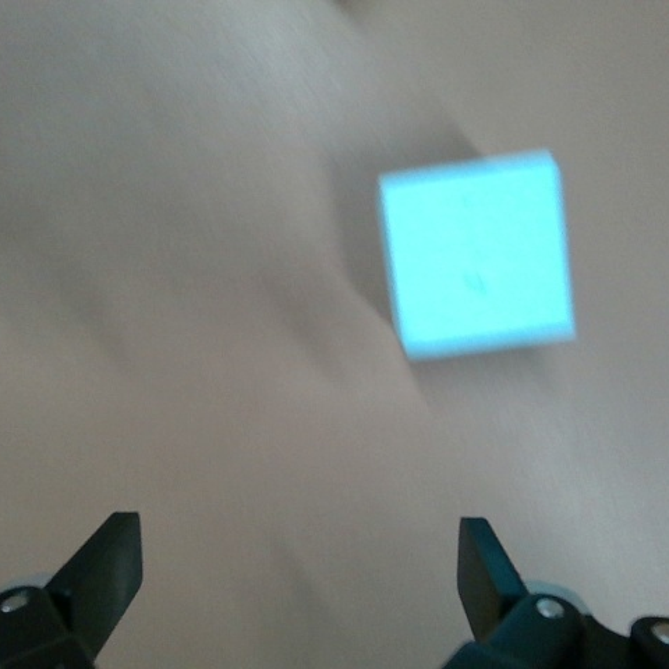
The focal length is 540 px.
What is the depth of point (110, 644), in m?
0.276
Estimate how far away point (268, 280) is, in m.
0.249
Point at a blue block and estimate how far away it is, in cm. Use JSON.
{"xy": [474, 230], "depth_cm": 18.3}
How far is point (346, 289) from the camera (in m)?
0.248
